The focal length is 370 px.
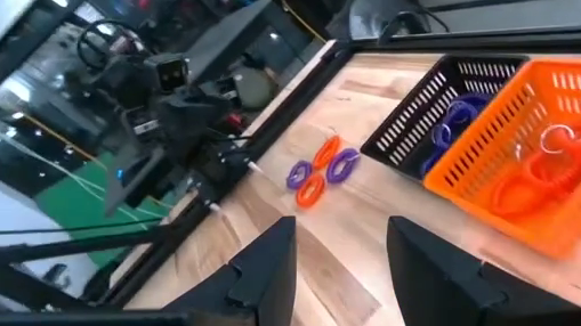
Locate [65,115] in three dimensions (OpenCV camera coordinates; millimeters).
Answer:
(-2016, -425, 3443)

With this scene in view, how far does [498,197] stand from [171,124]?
0.402 m

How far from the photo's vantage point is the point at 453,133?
385 mm

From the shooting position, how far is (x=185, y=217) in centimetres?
73.2

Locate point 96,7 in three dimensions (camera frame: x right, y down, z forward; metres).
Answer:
(-1.646, -1.325, 3.252)

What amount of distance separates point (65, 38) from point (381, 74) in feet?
11.750

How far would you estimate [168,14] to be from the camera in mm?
3279

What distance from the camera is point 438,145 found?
1.263 feet

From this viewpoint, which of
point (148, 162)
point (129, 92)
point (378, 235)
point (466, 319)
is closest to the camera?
point (466, 319)

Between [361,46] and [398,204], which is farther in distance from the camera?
[361,46]

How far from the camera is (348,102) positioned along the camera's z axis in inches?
24.86

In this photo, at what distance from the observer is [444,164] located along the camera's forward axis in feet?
1.016

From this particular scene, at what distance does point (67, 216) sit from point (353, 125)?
3.510 metres

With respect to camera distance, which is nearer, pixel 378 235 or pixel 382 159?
pixel 378 235

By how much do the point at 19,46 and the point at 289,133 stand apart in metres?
3.531

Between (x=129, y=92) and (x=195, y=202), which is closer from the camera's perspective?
(x=129, y=92)

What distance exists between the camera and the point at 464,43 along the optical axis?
483mm

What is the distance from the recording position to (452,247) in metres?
0.080

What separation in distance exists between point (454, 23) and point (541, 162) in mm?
2282

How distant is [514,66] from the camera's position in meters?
0.342

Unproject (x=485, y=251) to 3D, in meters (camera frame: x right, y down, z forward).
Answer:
(0.160, 0.072, 0.292)

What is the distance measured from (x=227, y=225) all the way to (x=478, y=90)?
1.432 ft

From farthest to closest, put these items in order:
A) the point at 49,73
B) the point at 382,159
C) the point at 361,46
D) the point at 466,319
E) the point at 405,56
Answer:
the point at 49,73 → the point at 361,46 → the point at 405,56 → the point at 382,159 → the point at 466,319
